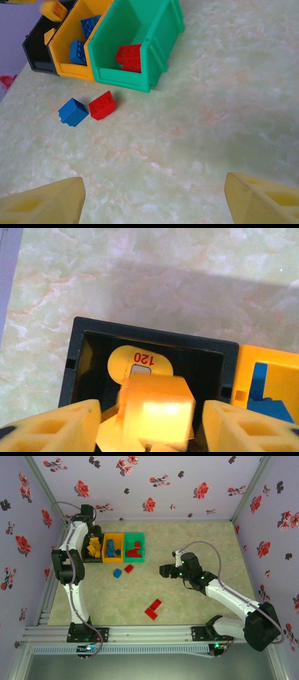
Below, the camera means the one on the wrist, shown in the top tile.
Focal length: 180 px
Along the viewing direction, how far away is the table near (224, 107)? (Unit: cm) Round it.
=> approx. 25 centimetres
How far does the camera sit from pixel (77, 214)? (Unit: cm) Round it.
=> approx. 9 centimetres
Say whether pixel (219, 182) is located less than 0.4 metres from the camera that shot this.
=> yes
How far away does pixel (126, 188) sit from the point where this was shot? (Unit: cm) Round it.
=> approx. 26 centimetres
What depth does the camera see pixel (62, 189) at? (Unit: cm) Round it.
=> approx. 8 centimetres
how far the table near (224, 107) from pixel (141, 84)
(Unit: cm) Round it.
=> approx. 13 centimetres
